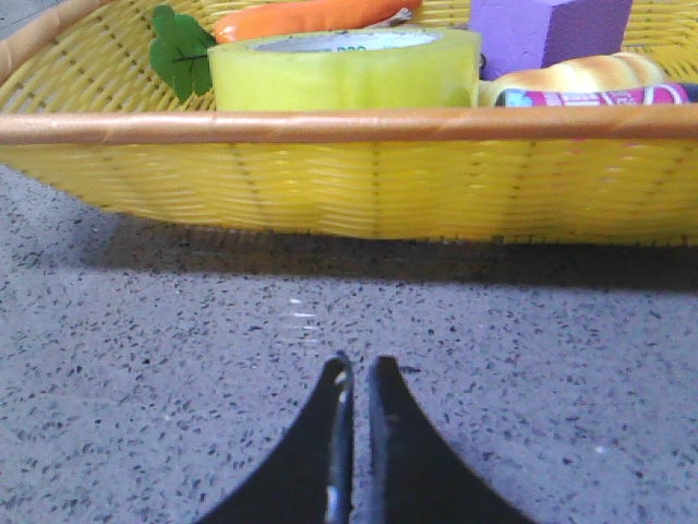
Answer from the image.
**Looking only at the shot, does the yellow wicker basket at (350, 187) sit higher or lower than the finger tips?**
Higher

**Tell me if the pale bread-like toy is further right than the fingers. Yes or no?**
Yes

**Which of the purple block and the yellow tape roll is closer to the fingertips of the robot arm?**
The yellow tape roll

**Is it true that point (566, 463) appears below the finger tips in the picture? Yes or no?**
Yes

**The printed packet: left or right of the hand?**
Right

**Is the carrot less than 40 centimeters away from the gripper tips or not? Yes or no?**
Yes

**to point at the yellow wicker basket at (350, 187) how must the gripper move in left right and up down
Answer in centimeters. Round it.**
Left by 0 centimeters; up by 3 centimeters

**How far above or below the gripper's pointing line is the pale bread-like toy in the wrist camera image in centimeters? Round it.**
Up by 6 centimeters

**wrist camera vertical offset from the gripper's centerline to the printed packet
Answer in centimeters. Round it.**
Up by 5 centimeters

